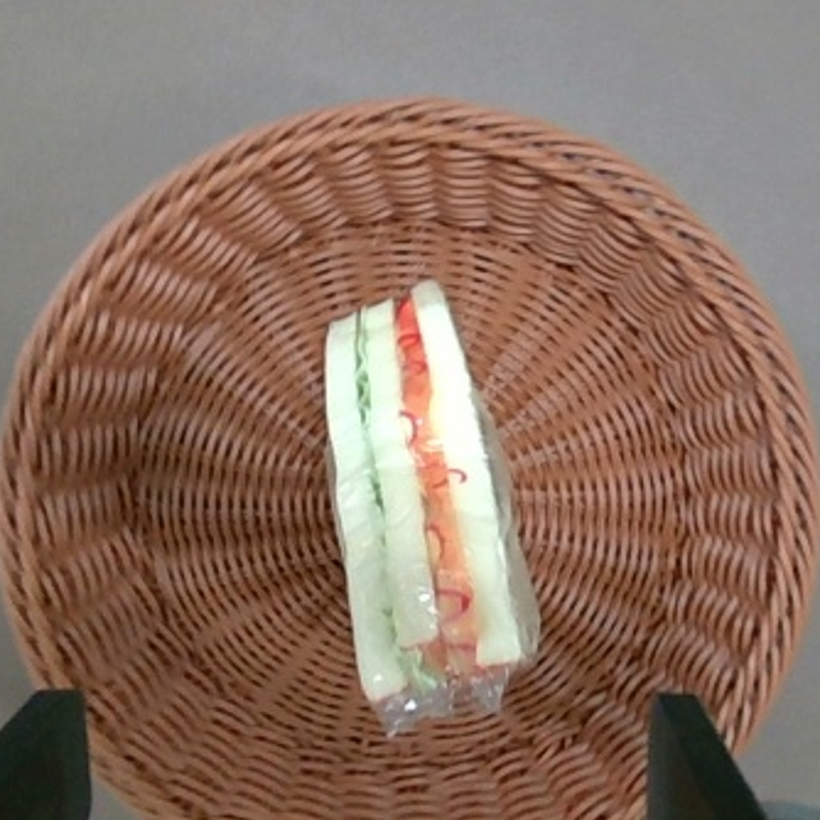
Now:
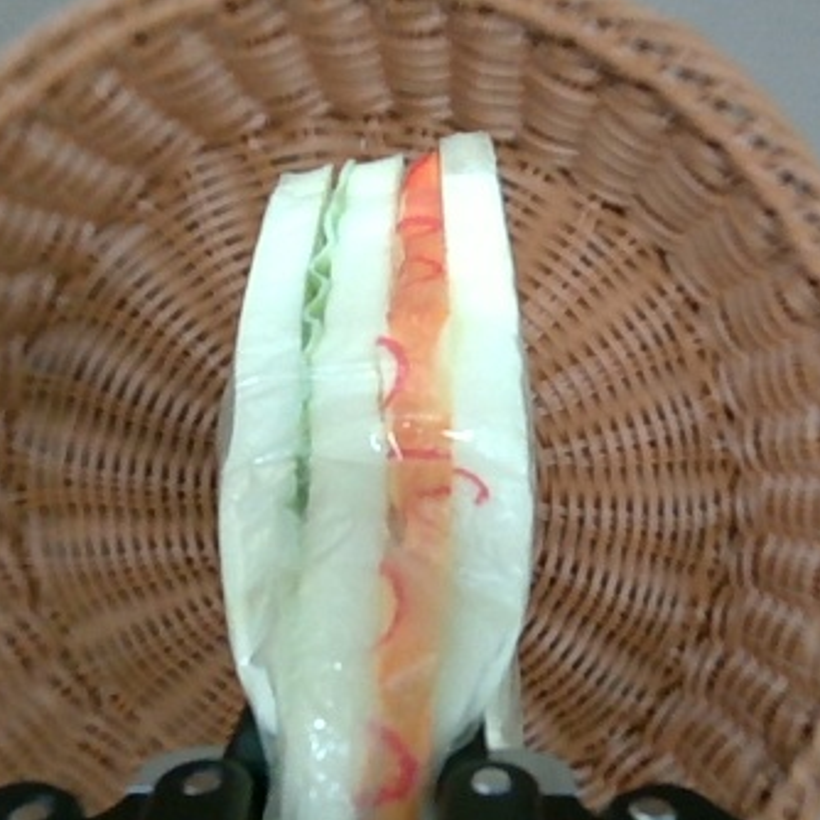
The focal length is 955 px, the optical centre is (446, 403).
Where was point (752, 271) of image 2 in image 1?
[669, 301]
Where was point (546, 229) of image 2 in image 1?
[517, 288]
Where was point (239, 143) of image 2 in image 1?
[283, 253]
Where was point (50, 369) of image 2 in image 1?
[160, 438]
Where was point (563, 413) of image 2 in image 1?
[547, 423]
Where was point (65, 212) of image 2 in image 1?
[162, 321]
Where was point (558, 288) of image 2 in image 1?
[531, 331]
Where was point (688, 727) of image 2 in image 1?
[674, 649]
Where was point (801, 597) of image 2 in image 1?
[740, 536]
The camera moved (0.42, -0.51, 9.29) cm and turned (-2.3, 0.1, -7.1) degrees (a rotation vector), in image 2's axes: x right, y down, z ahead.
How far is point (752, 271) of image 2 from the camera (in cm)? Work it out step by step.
Same point in image 1: (669, 301)
Lens distortion: small
Corrected for the turn = (669, 301) rotated by (2.3, -0.1, 7.1) degrees = (682, 291)
Parallax in x = 682 - 752 = -70 px
Pixels from centre = 682 - 446 = 236 px
Depth = (focal length * move right - pixels from centre * move ahead) / parallax = (955 * 0.42 - 236 * 9.29) / (-70) = (401.1 - 2192.44) / (-70) = -1791.34 / (-70) = 25.6 cm
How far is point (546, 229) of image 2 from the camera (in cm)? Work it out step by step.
Same point in image 1: (517, 288)
Lens distortion: small
Corrected for the turn = (517, 288) rotated by (2.3, -0.1, 7.1) degrees = (532, 259)
Parallax in y = 259 - 229 = 30 px
Pixels from centre = 259 - 403 = -144 px
Depth = (focal length * move down - pixels from centre * move ahead) / parallax = (955 * (-0.51) - (-144) * 9.29) / 30 = (-487.05 - (-1337.76)) / 30 = 850.71 / 30 = 28.4 cm
